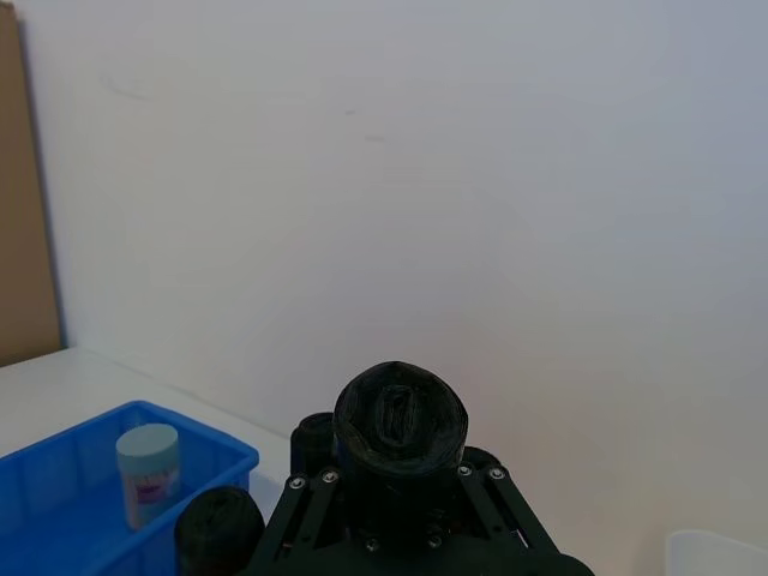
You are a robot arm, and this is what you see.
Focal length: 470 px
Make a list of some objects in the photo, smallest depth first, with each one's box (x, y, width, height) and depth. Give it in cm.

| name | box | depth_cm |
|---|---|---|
| light blue lidded jar | [116, 424, 64, 106] | 39.1 |
| blue plastic bin | [0, 401, 258, 175] | 42.7 |

